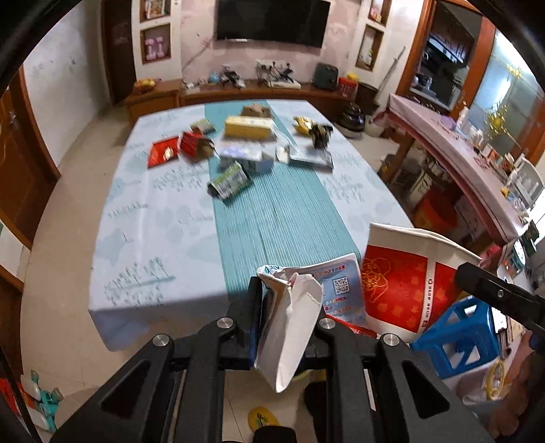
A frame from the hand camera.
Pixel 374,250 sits 134 mm from the camera.
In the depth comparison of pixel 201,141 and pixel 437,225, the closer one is pixel 201,141.
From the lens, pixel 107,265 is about 270 mm away.
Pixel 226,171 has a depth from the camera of 384 mm.
